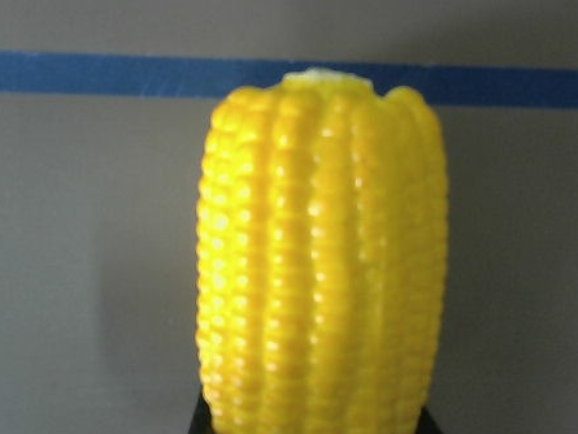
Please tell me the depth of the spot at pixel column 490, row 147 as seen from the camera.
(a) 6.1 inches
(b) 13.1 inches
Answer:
a
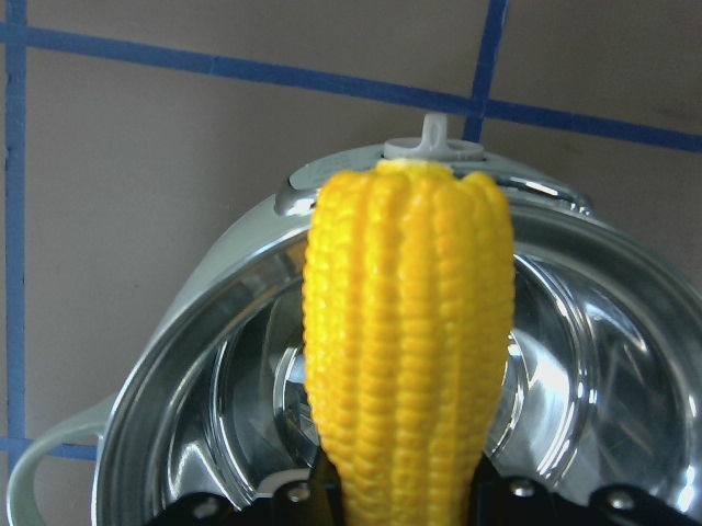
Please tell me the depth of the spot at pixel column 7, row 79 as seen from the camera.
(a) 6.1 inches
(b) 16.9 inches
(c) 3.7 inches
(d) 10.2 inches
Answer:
d
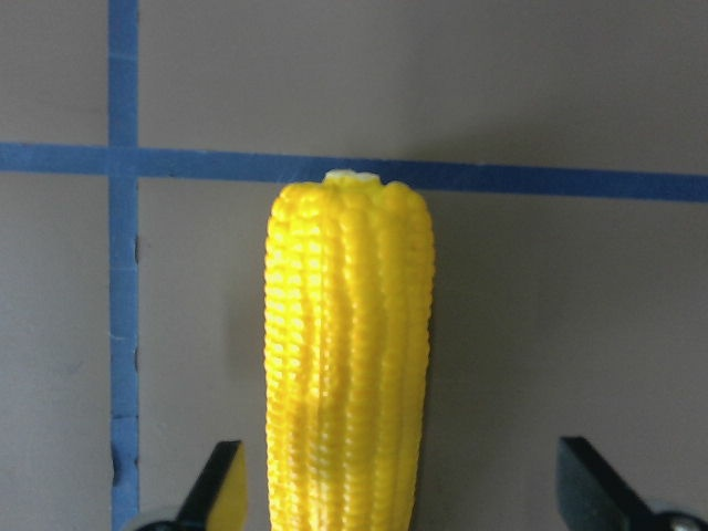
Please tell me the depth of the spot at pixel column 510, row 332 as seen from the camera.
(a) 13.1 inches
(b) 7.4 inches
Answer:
b
